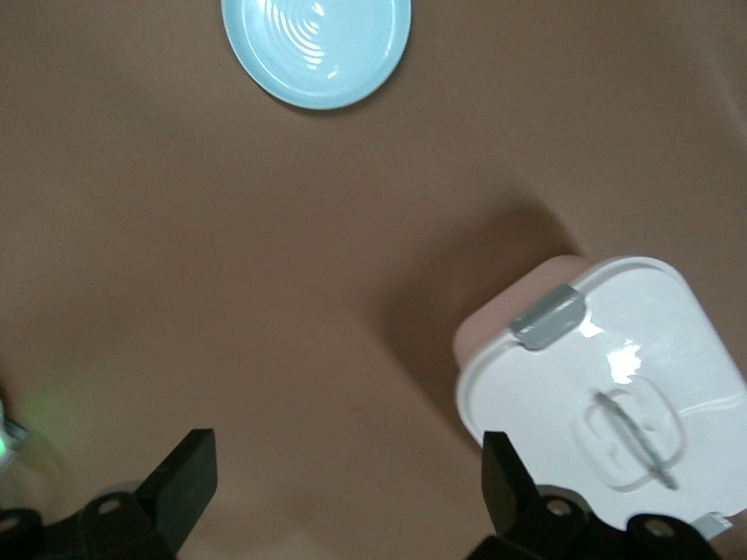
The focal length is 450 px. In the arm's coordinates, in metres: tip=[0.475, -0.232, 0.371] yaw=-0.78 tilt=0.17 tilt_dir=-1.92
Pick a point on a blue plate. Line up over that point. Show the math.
Blue plate: at (318, 53)
Where the gripper would land: (344, 260)
Gap right in the image ≈ -0.021 m
Gap up in the image ≈ 0.221 m
Image right, in the arm's axes = (cos(yaw), sin(yaw)) = (cos(-0.78), sin(-0.78)) = (0.711, -0.703)
Image up, in the arm's axes = (-sin(yaw), cos(yaw)) = (0.703, 0.711)
Move = gap right × image right + gap up × image up = -0.021 × (0.711, -0.703) + 0.221 × (0.703, 0.711) = (0.140, 0.172) m
New position = tip + move = (0.475, -0.232) + (0.140, 0.172) = (0.615, -0.060) m
Distance to move = √(0.140² + 0.172²) = 0.222 m
Lined up already (within 0.02 m)? 0.222 ≥ 0.02, so no
